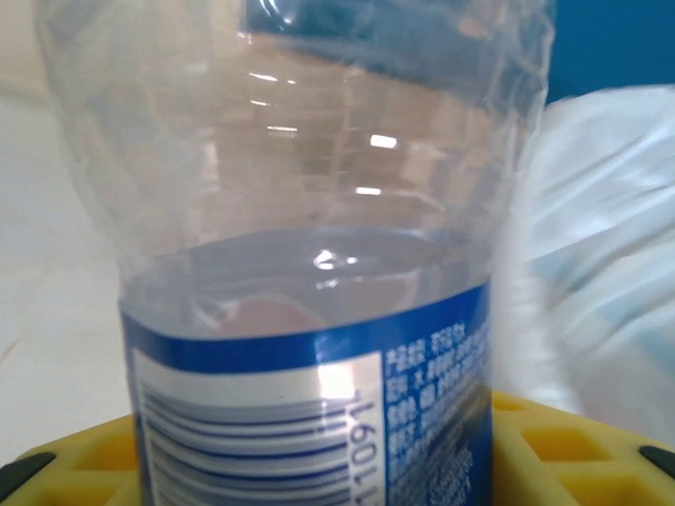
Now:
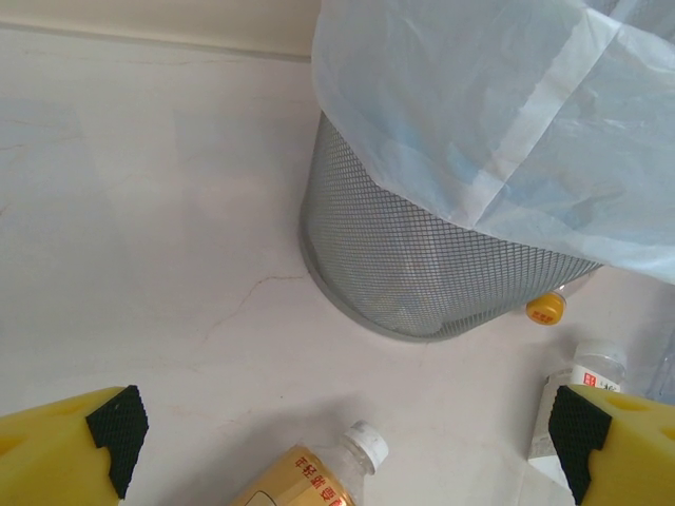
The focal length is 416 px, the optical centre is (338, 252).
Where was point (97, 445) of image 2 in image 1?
on the gripper
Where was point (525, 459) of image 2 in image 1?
out of view
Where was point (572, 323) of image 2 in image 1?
out of view
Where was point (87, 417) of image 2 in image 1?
on the gripper
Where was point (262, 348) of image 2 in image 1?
out of view
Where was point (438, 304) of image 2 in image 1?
out of view
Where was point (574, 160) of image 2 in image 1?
out of view
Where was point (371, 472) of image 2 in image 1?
out of view
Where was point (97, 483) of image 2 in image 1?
on the gripper
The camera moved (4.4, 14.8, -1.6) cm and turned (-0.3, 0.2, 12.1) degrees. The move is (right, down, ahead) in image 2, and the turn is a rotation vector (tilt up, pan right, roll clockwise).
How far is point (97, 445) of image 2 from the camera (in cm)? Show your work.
Match in image 1: it moves with the camera, so can't triangulate
Depth by eye ≈ 7.8 cm
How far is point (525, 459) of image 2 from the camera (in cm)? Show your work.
Match in image 1: out of view, so can't triangulate
Depth by eye ≈ 33.3 cm
